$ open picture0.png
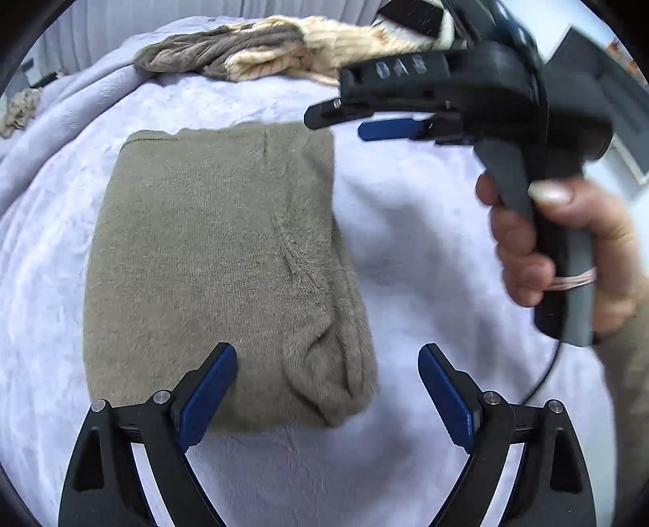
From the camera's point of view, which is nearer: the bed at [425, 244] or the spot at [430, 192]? Should be the bed at [425, 244].
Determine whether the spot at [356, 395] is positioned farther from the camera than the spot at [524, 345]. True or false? false
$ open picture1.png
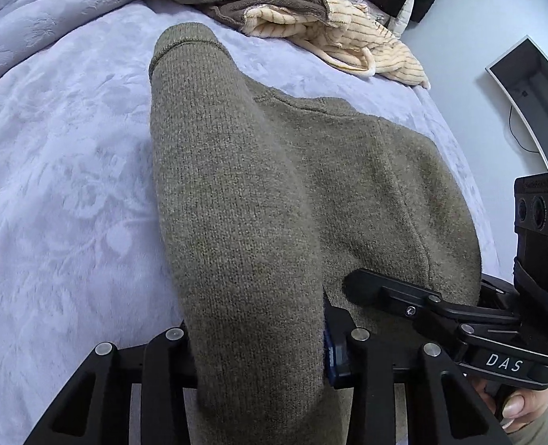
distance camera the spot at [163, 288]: 16.6 cm, roughly.
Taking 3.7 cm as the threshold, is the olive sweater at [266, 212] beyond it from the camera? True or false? true
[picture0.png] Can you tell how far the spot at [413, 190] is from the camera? Somewhere near 27.8 cm.
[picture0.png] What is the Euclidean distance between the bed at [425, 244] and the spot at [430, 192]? Best guess: 8.5 cm.
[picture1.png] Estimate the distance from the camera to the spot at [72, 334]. I'd say 11.8 cm.
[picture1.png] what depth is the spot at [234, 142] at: I'd estimate 8.8 cm.
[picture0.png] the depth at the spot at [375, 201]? Depth: 25.3 cm.
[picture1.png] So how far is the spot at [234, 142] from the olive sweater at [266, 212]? Around 3.0 cm, point to point.
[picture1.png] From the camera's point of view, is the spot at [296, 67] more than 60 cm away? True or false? false
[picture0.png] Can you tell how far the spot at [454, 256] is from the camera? That's 25.0 cm.
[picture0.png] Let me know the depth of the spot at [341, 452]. 15.2 cm.
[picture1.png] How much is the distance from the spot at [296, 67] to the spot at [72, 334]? Estimated: 42.6 cm.
